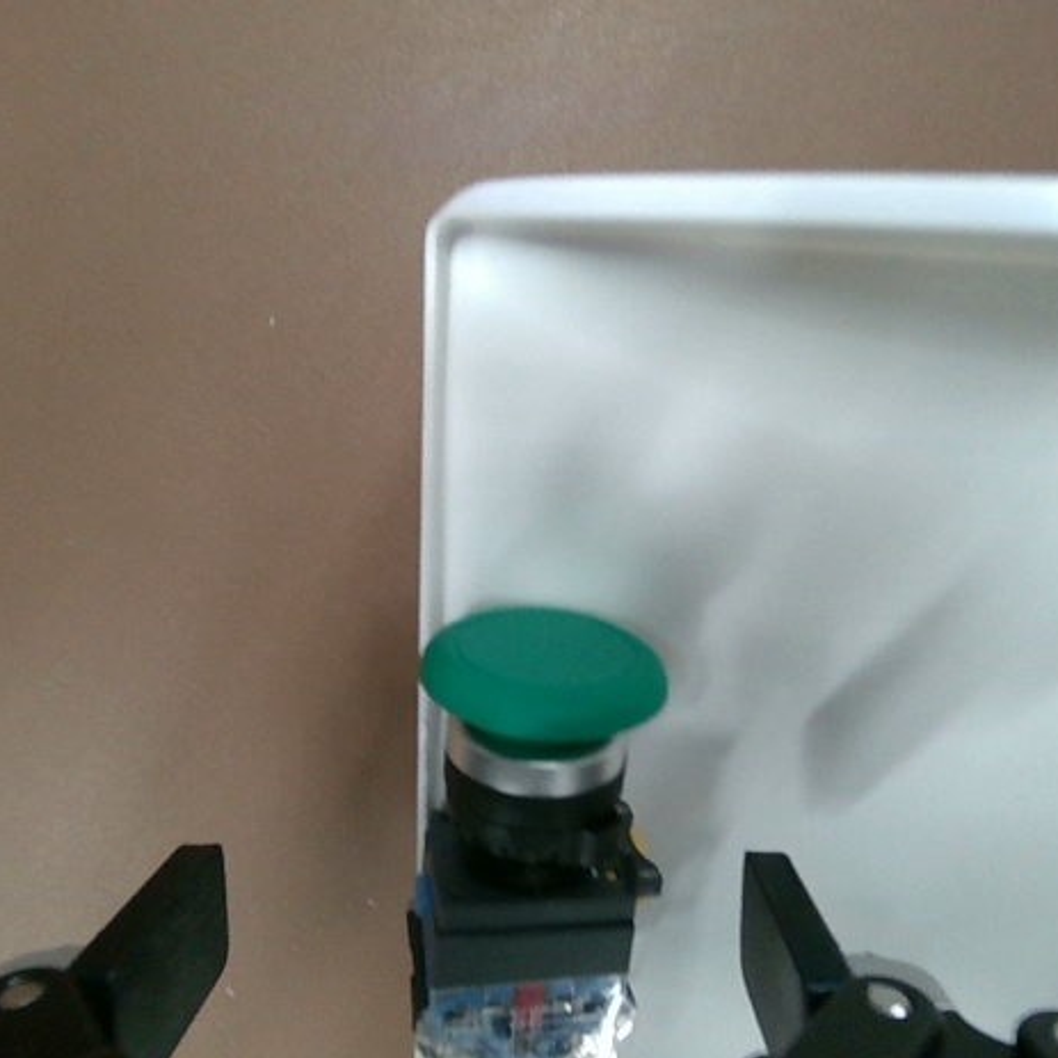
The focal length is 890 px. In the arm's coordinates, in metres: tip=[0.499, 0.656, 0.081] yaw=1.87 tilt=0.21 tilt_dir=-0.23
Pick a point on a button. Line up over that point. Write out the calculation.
Button: pixel (540, 858)
Where the gripper would land: (491, 873)
Error right in the picture ≈ 0.011 m
Error up in the picture ≈ 0.011 m
Picture right, in the arm's axes = (cos(yaw), sin(yaw)) = (cos(1.87), sin(1.87)) = (-0.295, 0.956)
Picture up, in the arm's axes = (-sin(yaw), cos(yaw)) = (-0.956, -0.295)
Move = error right × picture right + error up × picture up = 0.011 × (-0.295, 0.956) + 0.011 × (-0.956, -0.295) = (-0.014, 0.007) m
Target = tip + move = (0.499, 0.656) + (-0.014, 0.007) = (0.485, 0.663) m
Distance to move = √((-0.014)² + 0.007²) = 0.016 m
Lined up to begin with (within 0.02 m)? 0.016 < 0.02, so yes
